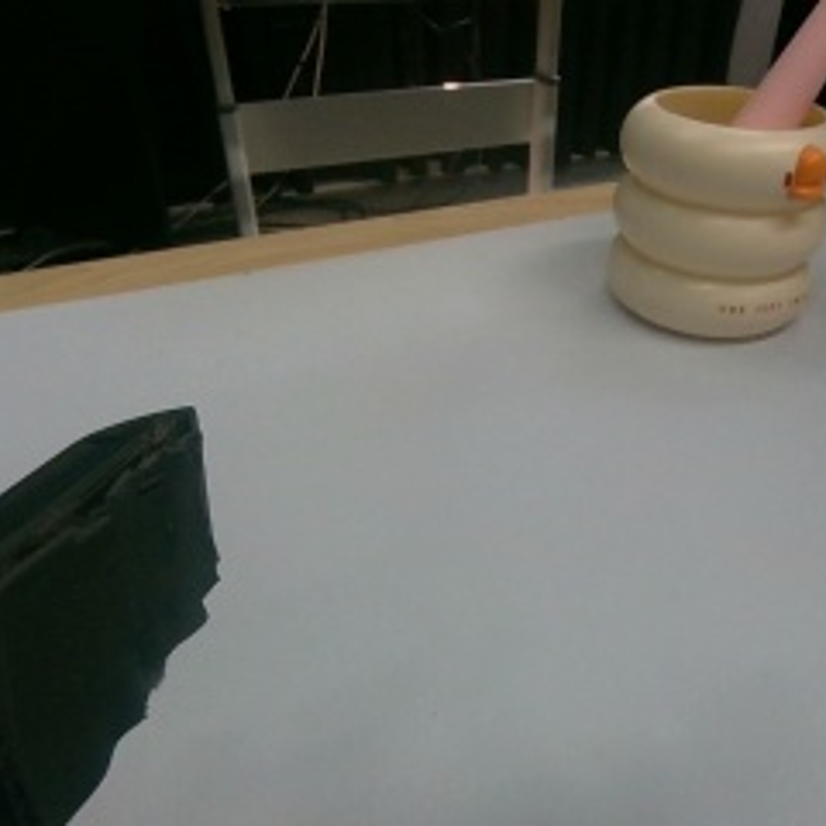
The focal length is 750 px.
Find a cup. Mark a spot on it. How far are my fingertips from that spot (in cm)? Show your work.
Where the fingertips would meet: pixel (569, 463), depth ≈ 11.4 cm
Cup: pixel (721, 215), depth ≈ 32.5 cm
Ahead = object depth − fingertip depth = 32.5 − 11.4 = 21.1 cm
Right of the fingertips ≈ 8.4 cm
Down from the fingertips ≈ -9.4 cm
Total distance = √(ahead² + right² + down²) = √(21.1² + 8.4² + (-9.4)²) = 24.6 cm
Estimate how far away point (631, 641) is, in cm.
22.0
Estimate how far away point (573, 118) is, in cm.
236.8
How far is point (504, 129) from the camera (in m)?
1.859
